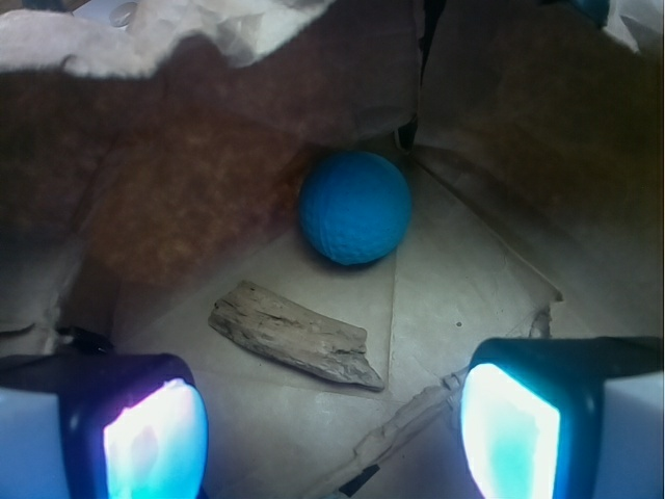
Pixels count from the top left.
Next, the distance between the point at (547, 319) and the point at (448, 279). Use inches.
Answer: Close to 1.5 inches.
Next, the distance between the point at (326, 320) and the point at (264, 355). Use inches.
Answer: Close to 1.0 inches.
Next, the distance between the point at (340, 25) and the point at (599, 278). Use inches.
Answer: Close to 4.9 inches.
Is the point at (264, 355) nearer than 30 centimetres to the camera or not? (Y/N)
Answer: Y
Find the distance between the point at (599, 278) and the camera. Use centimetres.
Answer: The point at (599, 278) sits about 11.8 centimetres away.
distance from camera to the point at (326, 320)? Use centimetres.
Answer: The camera is 12.2 centimetres from the point at (326, 320).
